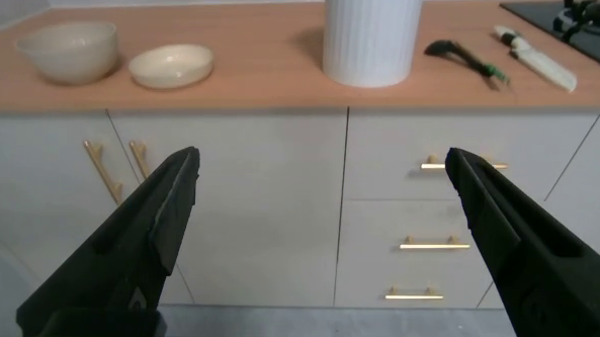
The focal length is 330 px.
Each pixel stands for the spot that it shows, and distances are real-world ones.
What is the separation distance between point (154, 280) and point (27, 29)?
0.976 metres

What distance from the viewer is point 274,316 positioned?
3.287 feet

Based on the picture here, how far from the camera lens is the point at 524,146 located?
1.786 ft

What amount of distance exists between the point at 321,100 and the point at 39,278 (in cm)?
96.3

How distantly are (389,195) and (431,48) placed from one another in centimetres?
27.8

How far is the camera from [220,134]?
1.780 feet

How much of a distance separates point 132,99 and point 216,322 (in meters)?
0.763

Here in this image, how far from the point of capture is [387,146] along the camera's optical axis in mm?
550

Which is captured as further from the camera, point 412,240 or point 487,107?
point 412,240

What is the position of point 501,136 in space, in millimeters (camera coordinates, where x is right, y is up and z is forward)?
(325, 52, 531)

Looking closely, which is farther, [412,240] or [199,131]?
[412,240]

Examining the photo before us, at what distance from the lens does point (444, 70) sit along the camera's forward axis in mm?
540

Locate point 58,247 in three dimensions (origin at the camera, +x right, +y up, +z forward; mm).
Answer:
(-600, -196, 825)

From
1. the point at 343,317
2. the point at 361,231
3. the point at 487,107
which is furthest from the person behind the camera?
the point at 343,317

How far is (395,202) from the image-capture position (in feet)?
2.116

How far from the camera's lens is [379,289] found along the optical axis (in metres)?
0.886

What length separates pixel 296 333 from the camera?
967 millimetres

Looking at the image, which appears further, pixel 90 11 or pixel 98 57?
pixel 90 11

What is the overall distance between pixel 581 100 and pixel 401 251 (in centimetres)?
44.0

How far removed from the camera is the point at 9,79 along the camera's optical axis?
1.820 feet

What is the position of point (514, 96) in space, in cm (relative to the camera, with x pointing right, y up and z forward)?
(31.5, 10.5, 48.1)

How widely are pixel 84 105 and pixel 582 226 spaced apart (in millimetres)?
952

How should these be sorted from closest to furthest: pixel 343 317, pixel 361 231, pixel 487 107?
pixel 487 107 < pixel 361 231 < pixel 343 317
